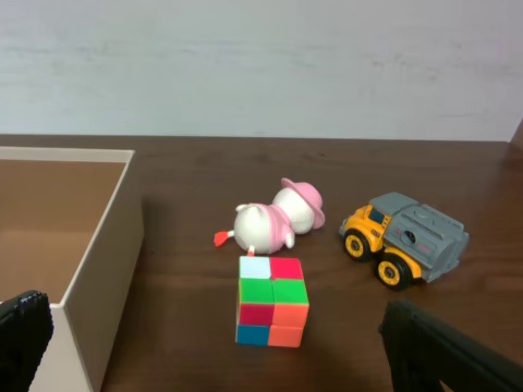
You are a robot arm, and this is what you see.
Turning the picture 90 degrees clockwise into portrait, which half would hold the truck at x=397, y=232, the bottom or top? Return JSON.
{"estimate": "bottom"}
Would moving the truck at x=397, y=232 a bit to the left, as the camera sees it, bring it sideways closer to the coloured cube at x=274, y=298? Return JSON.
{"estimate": "yes"}
